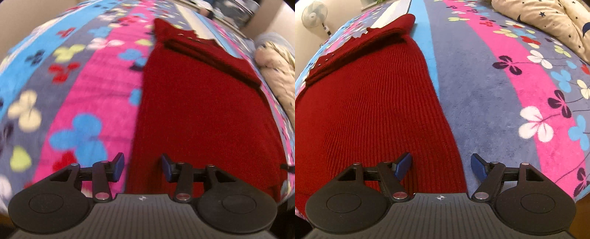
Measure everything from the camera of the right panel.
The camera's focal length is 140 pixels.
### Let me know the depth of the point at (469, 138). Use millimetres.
171

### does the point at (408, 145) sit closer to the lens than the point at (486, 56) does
yes

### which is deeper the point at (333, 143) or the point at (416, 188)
point at (333, 143)

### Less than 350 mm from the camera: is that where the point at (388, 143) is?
yes

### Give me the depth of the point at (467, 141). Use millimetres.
170

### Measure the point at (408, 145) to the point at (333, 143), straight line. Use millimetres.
140

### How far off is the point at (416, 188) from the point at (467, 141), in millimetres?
84

